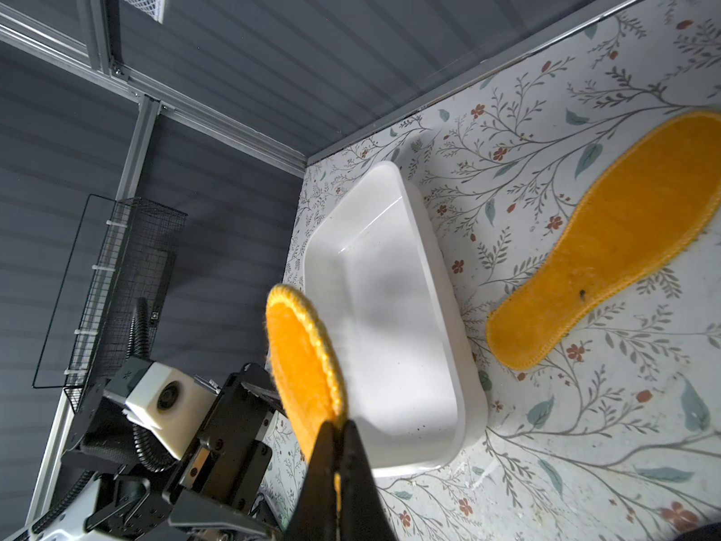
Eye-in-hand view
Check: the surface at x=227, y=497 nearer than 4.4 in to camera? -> no
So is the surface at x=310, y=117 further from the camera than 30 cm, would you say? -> yes
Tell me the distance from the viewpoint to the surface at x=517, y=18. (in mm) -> 367 mm
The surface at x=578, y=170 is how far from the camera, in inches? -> 11.9 in
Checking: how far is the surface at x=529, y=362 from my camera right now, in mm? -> 296 mm
